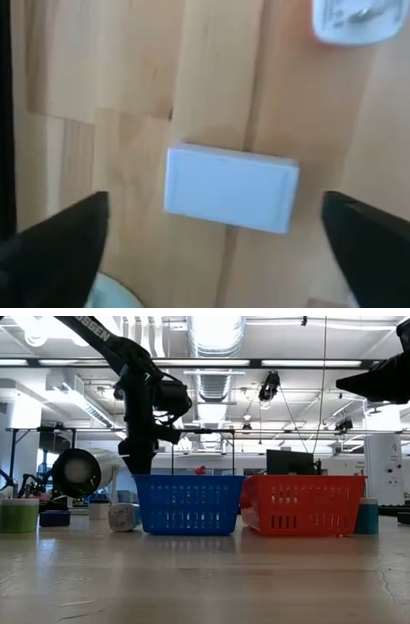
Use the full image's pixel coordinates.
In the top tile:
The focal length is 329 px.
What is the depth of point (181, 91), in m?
0.17
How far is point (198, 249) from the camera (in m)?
0.19
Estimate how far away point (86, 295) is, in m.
0.09
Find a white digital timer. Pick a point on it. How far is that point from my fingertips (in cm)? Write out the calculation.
Where the fingertips would meet: pixel (218, 204), depth ≈ 11.0 cm
White digital timer: pixel (233, 190), depth ≈ 16.3 cm
Forward = object depth - fingertip depth = 16.3 - 11.0 = 5.3 cm
Right of the fingertips ≈ 1.2 cm
Down from the fingertips ≈ 0.2 cm
Distance = √(forward² + right² + down²) = √(5.3² + 1.2² + 0.2²) = 5.4 cm
